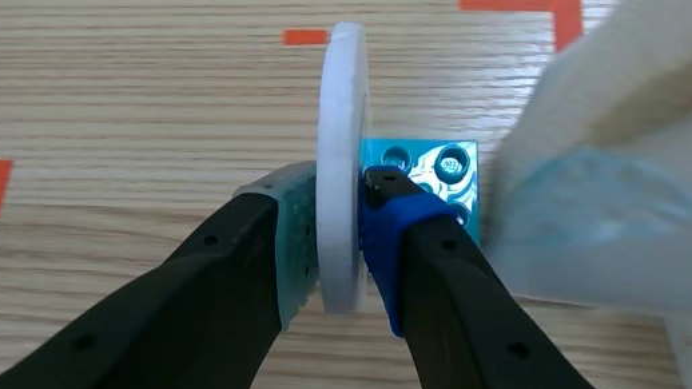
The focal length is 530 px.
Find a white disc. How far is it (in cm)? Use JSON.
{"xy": [342, 107], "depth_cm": 10.0}
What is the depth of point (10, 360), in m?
0.166
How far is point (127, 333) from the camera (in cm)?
6.3
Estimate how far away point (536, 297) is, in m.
0.162
